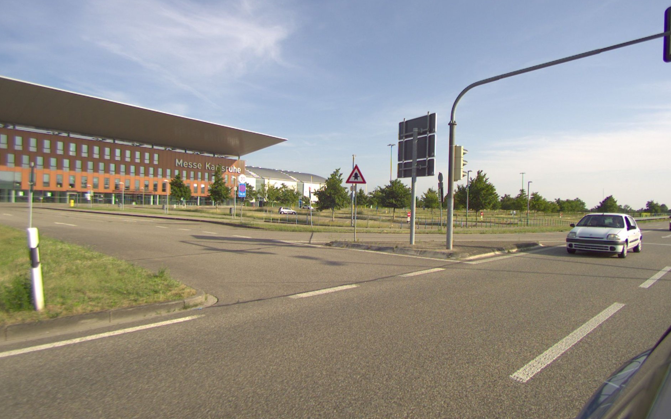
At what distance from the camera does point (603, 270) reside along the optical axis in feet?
28.1

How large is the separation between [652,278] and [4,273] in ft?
45.1

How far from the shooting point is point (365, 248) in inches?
510

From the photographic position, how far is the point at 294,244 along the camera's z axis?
1384cm

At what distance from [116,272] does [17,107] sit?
9274cm

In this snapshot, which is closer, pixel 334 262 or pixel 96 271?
pixel 96 271

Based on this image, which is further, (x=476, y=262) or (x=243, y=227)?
(x=243, y=227)

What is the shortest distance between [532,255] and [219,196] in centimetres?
6410

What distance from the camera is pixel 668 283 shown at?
7.23 meters

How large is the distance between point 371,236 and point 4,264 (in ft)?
44.9

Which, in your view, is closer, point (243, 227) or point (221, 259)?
point (221, 259)

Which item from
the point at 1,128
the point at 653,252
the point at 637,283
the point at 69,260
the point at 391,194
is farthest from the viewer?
the point at 1,128

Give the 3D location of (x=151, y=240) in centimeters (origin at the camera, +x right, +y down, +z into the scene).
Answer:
(-745, 122, 1421)

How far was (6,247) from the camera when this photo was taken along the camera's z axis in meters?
10.7

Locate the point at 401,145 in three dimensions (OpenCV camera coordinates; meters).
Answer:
(2.69, -2.51, 14.34)

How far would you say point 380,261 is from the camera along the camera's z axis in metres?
9.70

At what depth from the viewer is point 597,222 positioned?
1320cm

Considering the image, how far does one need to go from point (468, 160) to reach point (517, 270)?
4.54 meters

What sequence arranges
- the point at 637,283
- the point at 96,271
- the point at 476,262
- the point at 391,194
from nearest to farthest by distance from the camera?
the point at 96,271, the point at 637,283, the point at 476,262, the point at 391,194

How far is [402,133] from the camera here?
14141 millimetres

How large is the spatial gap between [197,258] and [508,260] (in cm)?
887

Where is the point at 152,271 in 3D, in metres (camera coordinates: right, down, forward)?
(-3.74, 1.21, 7.17)

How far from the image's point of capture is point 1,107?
7083cm
